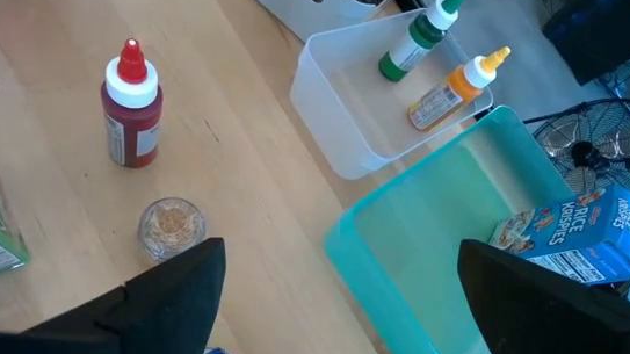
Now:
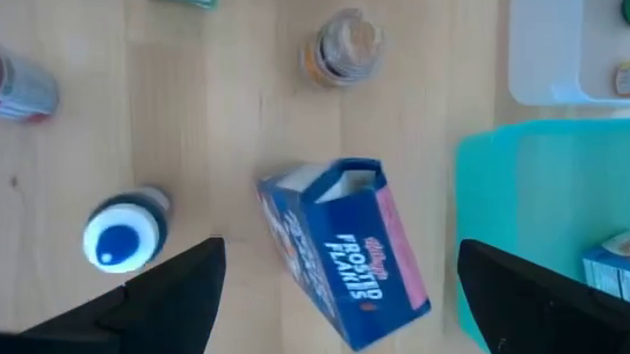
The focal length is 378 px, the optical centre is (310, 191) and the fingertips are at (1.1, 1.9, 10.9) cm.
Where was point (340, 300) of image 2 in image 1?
out of view
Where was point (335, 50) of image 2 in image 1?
[157, 246]
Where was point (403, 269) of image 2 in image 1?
out of view
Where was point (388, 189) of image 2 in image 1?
out of view
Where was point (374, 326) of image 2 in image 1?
out of view
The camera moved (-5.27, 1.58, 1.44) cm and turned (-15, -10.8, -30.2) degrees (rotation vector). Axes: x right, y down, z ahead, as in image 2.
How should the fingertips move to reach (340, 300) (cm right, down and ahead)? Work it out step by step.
Match in image 1: out of view, so can't triangulate
Estimated depth: about 15.6 cm
Right of the camera = (x - centre x) * depth / focal length = (340 - 310) * 15.6 / 378 = 1.2 cm
Down from the camera = (y - centre y) * depth / focal length = (300 - 191) * 15.6 / 378 = 4.5 cm
Offset = (right, down, depth) - fingertips = (1.2, 4.5, 15.6) - (1.1, 1.9, 10.9) = (0.1, 2.6, 4.7) cm
Between the fingers? no
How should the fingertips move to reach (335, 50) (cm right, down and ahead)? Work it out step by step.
Match in image 1: (157, 246)
Lens distortion: small
With the camera's turn undone = (157, 246) rotated by (15, 10.8, 30.2) degrees = (249, 87)
Disparity in x = 249 - 335 = -86 px
Pixels from centre = 249 - 310 = -61 px
Depth = (focal length * move right - pixels from centre * move ahead) / disparity = (378 * (-5.27) - (-61) * 1.44) / (-86) = (-1992.06 - (-87.84)) / (-86) = -1904.22 / (-86) = 22.1 cm
Right of the camera = (x - centre x) * depth / focal length = (335 - 310) * 22.1 / 378 = 1.5 cm
Down from the camera = (y - centre y) * depth / focal length = (50 - 191) * 22.1 / 378 = -8.2 cm
Offset = (right, down, depth) - fingertips = (1.5, -8.2, 22.1) - (1.1, 1.9, 10.9) = (0.4, -10.1, 11.2) cm
Between the fingers? no
